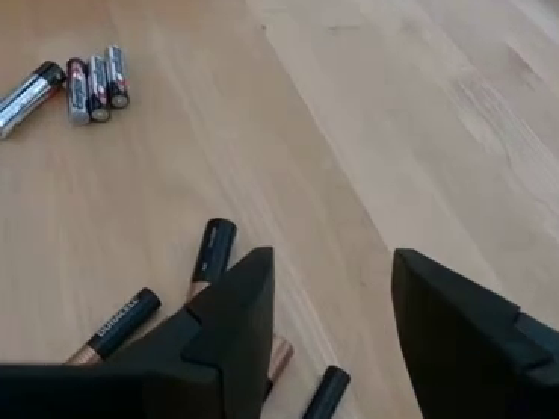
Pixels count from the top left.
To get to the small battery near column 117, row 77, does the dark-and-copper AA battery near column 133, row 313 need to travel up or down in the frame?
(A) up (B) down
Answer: A
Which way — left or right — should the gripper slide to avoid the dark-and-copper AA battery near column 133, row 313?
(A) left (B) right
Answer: B
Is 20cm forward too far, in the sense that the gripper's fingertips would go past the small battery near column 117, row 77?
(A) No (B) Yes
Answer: B
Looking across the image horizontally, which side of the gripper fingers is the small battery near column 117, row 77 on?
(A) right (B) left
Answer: B
